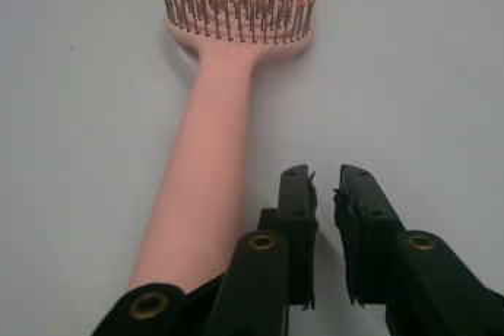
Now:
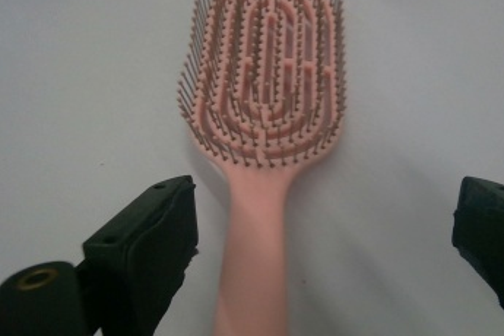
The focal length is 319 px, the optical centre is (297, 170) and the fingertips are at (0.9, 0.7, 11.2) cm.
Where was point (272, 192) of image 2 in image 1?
[241, 58]
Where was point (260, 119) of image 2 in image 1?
[235, 13]
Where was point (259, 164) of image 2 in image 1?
[230, 38]
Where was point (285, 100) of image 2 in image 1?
[259, 5]
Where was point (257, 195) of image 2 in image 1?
[225, 56]
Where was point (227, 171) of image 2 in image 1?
[197, 42]
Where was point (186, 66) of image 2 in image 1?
out of view
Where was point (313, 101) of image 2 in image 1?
[286, 8]
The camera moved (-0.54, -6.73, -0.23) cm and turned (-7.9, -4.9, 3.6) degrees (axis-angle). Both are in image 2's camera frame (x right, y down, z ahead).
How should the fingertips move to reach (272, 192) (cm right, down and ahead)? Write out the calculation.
In image 1: (241, 58)
Lens distortion: small
Corrected for the turn = (241, 58) rotated by (7.9, 4.9, -3.6) degrees = (258, 11)
Parallax in y = 11 - 192 = -181 px
Pixels from centre = 11 - 170 = -159 px
Depth = (focal length · move down - pixels from centre · move ahead) / parallax = (319 · (-6.73) - (-159) · (-0.23)) / (-181) = (-2146.87 - 36.57) / (-181) = -2183.44 / (-181) = 12.1 cm
Right of the camera = (x - centre x) · depth / focal length = (272 - 297) · 12.1 / 319 = -0.9 cm
Down from the camera = (y - centre y) · depth / focal length = (192 - 170) · 12.1 / 319 = 0.8 cm
Offset = (right, down, depth) - fingertips = (-0.9, 0.8, 12.1) - (0.9, 0.7, 11.2) = (-1.8, 0.1, 0.9) cm
Between the fingers? maybe
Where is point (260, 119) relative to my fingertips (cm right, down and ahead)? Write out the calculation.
In image 1: (235, 13)
Lens distortion: small
Corrected for the turn = (235, 13) rotated by (7.9, 4.9, -3.6) degrees = (247, -39)
Parallax in y = -39 - 119 = -158 px
Pixels from centre = -39 - 170 = -209 px
Depth = (focal length · move down - pixels from centre · move ahead) / parallax = (319 · (-6.73) - (-209) · (-0.23)) / (-158) = (-2146.87 - 48.07) / (-158) = -2194.94 / (-158) = 13.9 cm
Right of the camera = (x - centre x) · depth / focal length = (260 - 297) · 13.9 / 319 = -1.6 cm
Down from the camera = (y - centre y) · depth / focal length = (119 - 170) · 13.9 / 319 = -2.2 cm
Offset = (right, down, depth) - fingertips = (-1.6, -2.2, 13.9) - (0.9, 0.7, 11.2) = (-2.5, -2.9, 2.7) cm
Between the fingers? no
